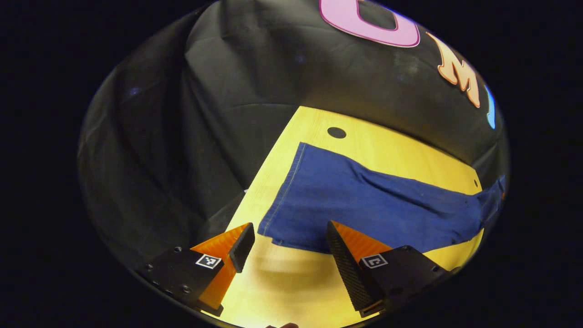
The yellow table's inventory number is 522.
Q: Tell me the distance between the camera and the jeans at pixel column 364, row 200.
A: 22.5 centimetres
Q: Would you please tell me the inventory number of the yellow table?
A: 522
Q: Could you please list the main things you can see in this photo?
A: Blue fabric, table, gripper jaws, black cloth, colourful letters
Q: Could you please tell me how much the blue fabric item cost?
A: I'm sorry, but the price of the blue fabric item can't be told from the photo.
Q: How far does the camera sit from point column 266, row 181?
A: 25.5 centimetres
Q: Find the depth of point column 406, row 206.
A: 20.6 centimetres
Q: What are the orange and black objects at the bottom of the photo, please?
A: The gripper's jaws
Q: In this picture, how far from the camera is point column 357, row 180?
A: 25.3 centimetres
